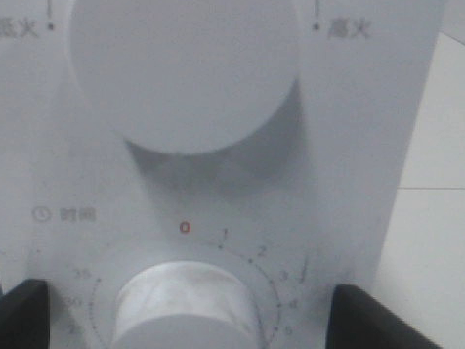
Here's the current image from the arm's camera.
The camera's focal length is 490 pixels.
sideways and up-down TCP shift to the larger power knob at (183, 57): left by 0.2 cm, up by 6.4 cm
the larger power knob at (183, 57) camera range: 7.7 cm
